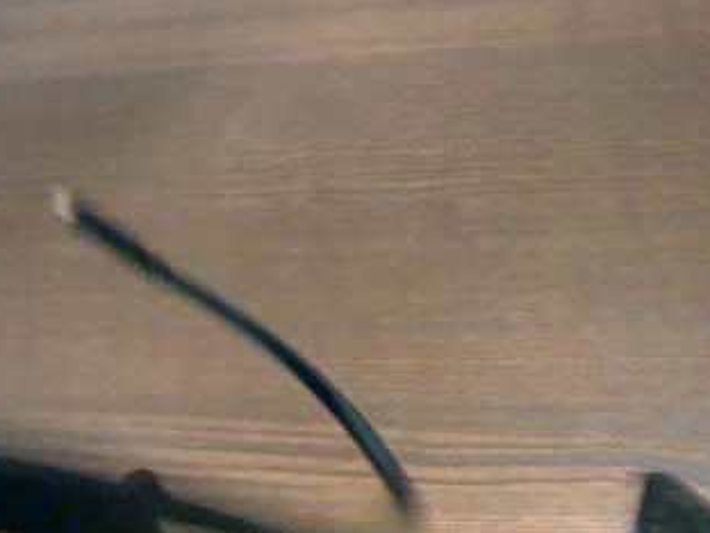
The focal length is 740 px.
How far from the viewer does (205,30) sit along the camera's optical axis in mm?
520

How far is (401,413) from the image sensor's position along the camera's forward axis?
42.9 cm

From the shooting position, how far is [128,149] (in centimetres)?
50.6

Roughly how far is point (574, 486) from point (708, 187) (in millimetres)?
194

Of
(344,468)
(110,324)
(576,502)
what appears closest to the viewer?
(576,502)

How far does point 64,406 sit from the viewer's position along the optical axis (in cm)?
46.7

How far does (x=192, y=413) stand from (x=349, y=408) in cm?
9.6

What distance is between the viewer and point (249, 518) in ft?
1.41

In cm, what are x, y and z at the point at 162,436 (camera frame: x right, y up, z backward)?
(-11.4, -10.1, -45.1)

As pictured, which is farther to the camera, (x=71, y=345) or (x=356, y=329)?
(x=71, y=345)

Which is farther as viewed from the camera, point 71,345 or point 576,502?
point 71,345

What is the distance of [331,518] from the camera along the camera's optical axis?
422mm

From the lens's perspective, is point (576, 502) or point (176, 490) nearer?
point (576, 502)

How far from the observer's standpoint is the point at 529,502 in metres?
0.41

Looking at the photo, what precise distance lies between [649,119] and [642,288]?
0.355 ft

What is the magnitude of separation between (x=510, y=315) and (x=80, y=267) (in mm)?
276

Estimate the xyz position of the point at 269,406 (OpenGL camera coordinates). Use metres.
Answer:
(-0.050, -0.083, -0.444)

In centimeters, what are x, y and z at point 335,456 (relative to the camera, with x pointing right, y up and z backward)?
(-1.0, -11.0, -43.0)

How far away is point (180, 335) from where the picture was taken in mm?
466

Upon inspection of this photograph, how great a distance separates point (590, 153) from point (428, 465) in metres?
0.21

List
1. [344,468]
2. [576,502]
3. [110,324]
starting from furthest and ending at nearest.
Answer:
[110,324]
[344,468]
[576,502]

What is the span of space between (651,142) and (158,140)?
12.63 inches

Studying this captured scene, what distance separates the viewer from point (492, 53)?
478mm
